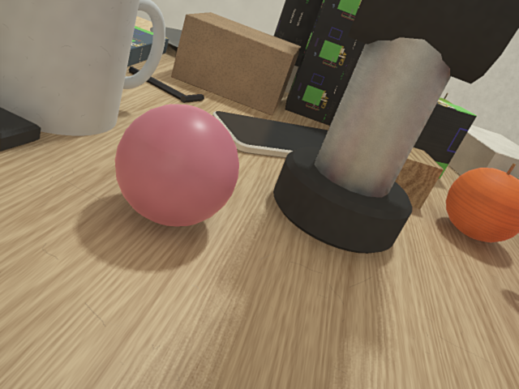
[INFO] distant one of the ball at (177, 164), the box at (234, 61): the box
[INFO] distant one of the mug at (71, 61), the hex key at (169, 90): the hex key
[INFO] distant one of the spot at (501, 185), the spot at (221, 19): the spot at (221, 19)
[INFO] distant one of the spot at (435, 190), the spot at (32, 74): the spot at (435, 190)
